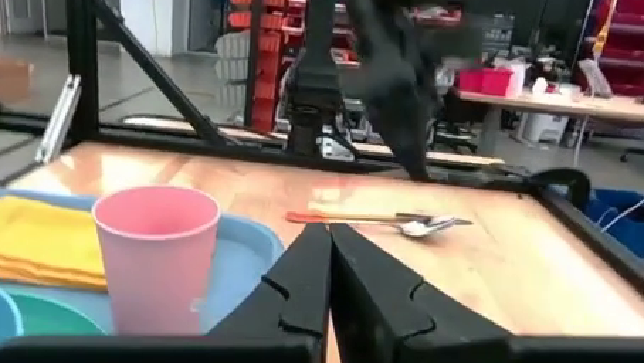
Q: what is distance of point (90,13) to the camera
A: 649 millimeters
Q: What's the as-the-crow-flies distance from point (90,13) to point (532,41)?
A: 3874 millimeters
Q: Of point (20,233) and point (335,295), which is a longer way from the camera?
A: point (20,233)
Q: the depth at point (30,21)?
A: 4619 millimeters
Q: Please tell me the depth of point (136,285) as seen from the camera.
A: 285 millimeters
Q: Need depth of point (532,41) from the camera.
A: 3828 millimeters
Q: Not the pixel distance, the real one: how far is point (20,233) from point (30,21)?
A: 5381 millimeters
